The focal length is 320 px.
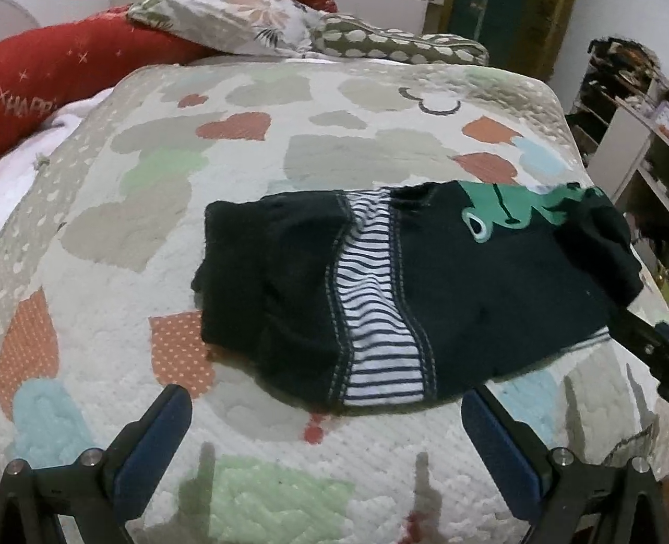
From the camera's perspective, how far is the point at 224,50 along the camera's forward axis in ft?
1.843

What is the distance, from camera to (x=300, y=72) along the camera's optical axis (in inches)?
18.49

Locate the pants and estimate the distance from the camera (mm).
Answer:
(433,298), 190 mm

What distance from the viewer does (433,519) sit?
0.124 m

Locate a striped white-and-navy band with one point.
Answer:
[371,319]

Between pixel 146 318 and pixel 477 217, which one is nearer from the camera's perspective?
pixel 146 318

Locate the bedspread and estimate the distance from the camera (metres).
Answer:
(276, 464), 0.136 metres

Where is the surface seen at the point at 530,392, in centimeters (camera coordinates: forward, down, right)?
(16.7, 7.5, 12.7)

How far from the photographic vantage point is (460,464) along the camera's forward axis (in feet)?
0.465

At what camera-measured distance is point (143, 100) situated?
394mm

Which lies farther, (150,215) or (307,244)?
(150,215)

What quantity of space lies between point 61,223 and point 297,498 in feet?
0.995

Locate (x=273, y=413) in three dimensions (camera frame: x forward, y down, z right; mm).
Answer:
(152, 72, -31)

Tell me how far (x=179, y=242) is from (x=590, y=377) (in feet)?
1.071

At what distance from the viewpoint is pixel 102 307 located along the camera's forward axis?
0.174m

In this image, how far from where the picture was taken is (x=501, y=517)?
4.80 inches

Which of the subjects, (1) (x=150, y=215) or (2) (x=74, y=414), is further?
(1) (x=150, y=215)

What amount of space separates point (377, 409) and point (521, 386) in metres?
0.098

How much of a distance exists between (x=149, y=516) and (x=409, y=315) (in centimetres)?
18.2

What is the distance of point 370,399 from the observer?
0.148 m
